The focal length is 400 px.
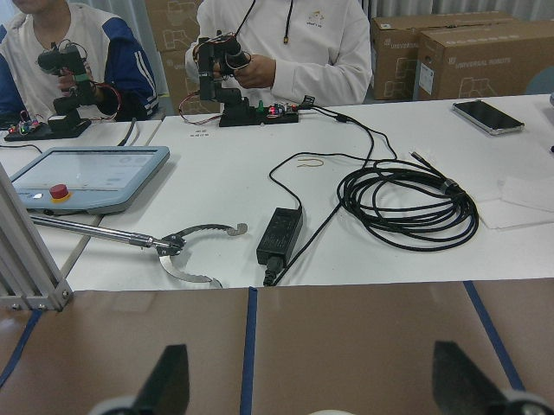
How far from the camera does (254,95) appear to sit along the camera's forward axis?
3.939 feet

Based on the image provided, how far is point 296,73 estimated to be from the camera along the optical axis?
1.164m

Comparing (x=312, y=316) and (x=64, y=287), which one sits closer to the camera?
(x=312, y=316)

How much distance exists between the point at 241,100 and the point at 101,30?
24.39 inches

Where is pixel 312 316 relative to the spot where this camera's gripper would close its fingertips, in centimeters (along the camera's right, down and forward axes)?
(2.4, 5.6, 26.1)

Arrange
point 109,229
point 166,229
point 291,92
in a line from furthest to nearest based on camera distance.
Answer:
1. point 291,92
2. point 166,229
3. point 109,229

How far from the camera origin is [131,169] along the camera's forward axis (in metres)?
0.786

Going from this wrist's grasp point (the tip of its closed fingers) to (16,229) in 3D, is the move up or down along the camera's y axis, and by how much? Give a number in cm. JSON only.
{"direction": "up", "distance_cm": 3.7}

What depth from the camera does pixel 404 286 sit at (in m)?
0.443

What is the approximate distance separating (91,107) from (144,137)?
23.8 centimetres

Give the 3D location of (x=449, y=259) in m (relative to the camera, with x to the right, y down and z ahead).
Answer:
(0.245, 0.075, 0.576)

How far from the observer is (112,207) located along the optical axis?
705 millimetres

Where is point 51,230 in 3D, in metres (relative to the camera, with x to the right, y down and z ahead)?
(-0.391, 0.039, 0.692)

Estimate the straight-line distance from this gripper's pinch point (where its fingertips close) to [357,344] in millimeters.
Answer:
251

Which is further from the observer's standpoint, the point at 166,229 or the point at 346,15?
the point at 346,15

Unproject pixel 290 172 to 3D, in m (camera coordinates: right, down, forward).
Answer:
(0.023, -0.070, 0.799)

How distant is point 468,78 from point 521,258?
81.91 inches

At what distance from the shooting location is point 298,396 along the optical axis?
1.161 ft

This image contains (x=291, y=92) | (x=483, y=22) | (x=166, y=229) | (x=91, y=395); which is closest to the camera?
(x=91, y=395)

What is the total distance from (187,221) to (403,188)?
0.384m

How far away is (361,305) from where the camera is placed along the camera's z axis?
1.400 ft

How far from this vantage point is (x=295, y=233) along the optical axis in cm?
61.5

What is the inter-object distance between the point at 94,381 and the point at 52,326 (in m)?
0.096

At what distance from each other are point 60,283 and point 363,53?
3.606ft

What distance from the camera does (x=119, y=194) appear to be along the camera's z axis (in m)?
0.718

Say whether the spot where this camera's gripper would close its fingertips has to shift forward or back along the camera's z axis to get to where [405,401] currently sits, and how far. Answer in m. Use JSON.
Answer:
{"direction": "forward", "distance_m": 0.183}

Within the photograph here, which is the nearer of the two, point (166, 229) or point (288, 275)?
point (288, 275)
